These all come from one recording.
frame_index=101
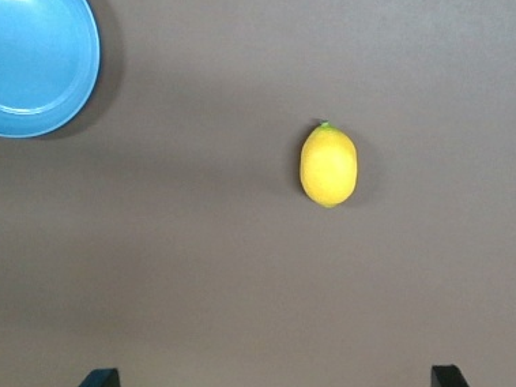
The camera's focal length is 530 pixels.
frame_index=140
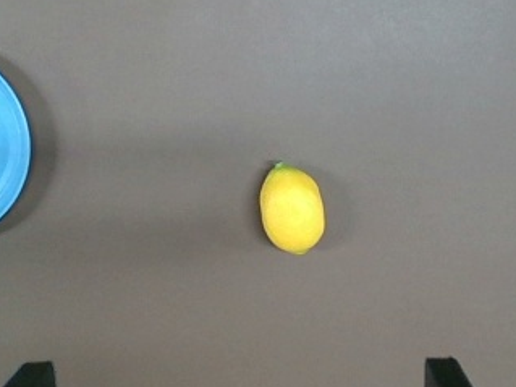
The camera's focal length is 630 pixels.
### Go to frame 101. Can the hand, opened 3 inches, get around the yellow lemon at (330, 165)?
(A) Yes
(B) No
A

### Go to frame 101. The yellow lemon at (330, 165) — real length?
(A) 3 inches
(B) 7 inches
A

